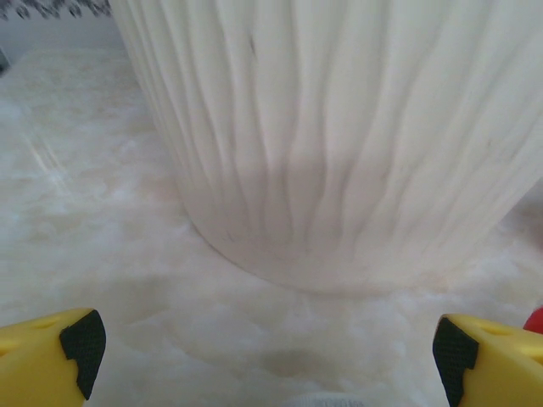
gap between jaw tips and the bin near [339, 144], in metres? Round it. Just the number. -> 0.06
